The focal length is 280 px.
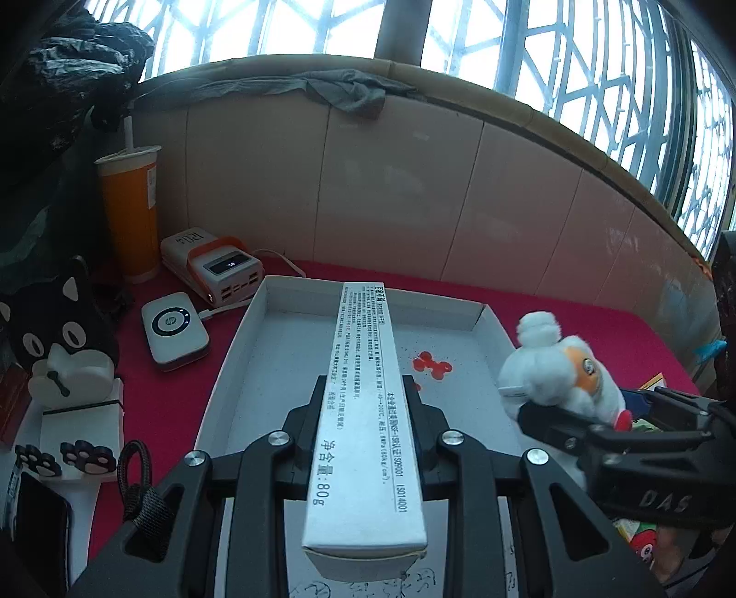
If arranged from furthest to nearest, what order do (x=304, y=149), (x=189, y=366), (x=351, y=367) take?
(x=304, y=149) > (x=189, y=366) > (x=351, y=367)

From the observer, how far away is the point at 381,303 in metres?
0.16

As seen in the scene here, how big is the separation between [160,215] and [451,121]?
0.43m

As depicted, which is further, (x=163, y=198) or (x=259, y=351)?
(x=163, y=198)

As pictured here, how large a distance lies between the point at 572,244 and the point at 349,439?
1.681 feet

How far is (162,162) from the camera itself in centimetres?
28.4

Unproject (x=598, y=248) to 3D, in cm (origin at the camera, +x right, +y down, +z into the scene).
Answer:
(44.5, -11.8, 39.5)

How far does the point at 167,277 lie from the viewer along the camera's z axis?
300 millimetres

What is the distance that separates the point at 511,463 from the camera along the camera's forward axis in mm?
67

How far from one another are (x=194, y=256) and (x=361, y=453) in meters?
0.29

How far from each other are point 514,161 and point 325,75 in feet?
0.91

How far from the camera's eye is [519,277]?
42.8 centimetres

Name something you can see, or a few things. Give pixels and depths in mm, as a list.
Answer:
- shallow white tray (239, 349): 211 mm
- orange cup (131, 215): 231 mm
- power bank (215, 267): 271 mm
- long white sealant box (363, 414): 85 mm

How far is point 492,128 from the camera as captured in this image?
29.2 cm

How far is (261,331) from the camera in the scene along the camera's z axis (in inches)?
10.51

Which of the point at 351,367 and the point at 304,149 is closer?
the point at 351,367

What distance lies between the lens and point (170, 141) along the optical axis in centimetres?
26.9

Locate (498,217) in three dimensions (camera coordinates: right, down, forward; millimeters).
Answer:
(197, -136, 369)
